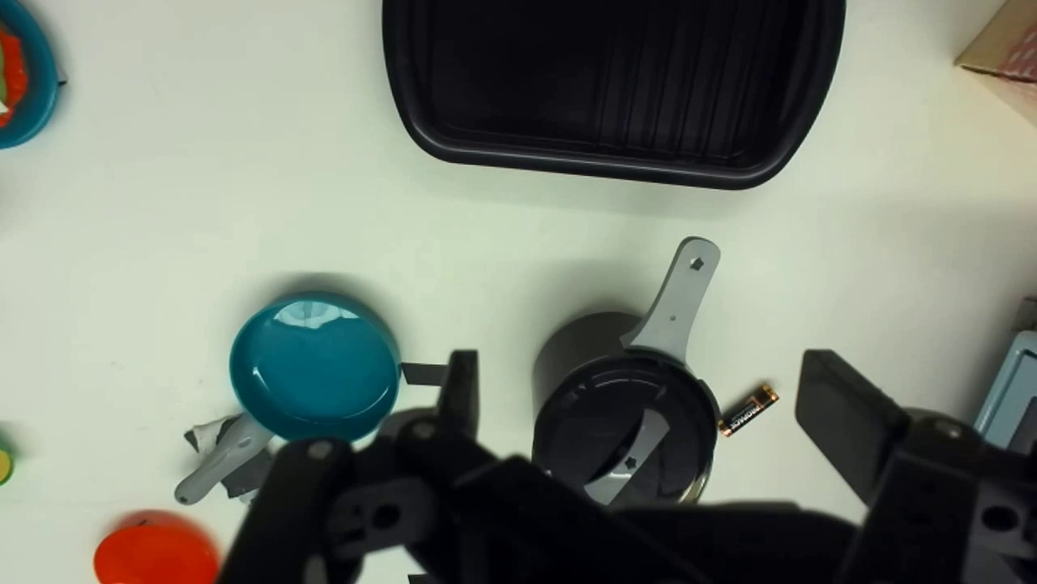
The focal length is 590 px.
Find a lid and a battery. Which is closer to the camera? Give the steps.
Lid: at (625, 435), depth ≈ 35.6 cm
Battery: at (757, 402), depth ≈ 44.3 cm
Compare the depths: 35.6 < 44.3
Closer: lid
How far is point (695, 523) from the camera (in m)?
0.09
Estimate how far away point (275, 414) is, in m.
0.43
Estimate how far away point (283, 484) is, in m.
0.10
